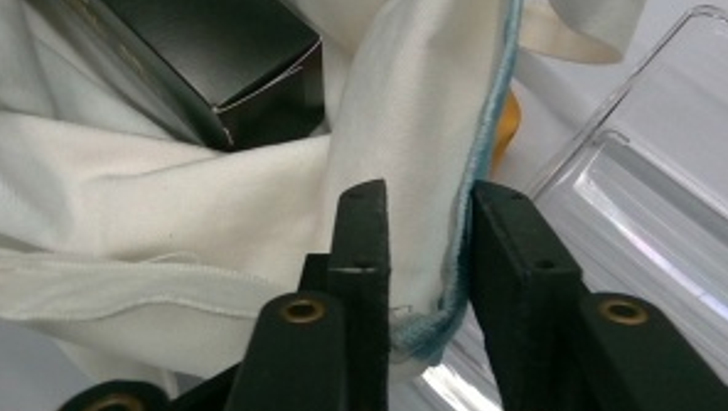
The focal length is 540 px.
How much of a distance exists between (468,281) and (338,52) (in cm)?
17.5

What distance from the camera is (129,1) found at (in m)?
0.195

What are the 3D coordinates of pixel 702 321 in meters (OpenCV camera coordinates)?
(0.138, 0.047, 0.212)

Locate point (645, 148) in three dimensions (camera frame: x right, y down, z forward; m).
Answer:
(0.133, -0.027, 0.246)

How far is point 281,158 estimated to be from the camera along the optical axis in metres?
0.178

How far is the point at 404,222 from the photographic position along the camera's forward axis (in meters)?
0.106

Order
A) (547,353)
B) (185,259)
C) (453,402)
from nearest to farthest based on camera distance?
(547,353) < (185,259) < (453,402)

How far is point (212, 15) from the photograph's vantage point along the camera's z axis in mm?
193

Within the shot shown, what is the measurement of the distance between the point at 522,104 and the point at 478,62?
143mm

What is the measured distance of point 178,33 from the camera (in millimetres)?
190

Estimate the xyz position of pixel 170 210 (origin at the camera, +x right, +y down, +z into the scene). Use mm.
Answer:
(-60, 1, 170)

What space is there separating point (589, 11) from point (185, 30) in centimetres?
13.7

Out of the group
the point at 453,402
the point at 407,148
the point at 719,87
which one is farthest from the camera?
the point at 719,87

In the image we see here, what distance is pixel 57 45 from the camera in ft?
0.789

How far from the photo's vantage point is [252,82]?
18.3 centimetres

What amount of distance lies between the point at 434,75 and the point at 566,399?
70 millimetres

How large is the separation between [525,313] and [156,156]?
0.513ft

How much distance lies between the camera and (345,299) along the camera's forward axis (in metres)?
0.076

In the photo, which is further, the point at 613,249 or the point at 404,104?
the point at 613,249

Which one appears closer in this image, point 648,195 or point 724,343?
point 724,343

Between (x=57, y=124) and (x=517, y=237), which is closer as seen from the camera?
(x=517, y=237)

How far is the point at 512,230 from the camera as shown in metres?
0.084

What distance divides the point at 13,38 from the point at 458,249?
0.670ft
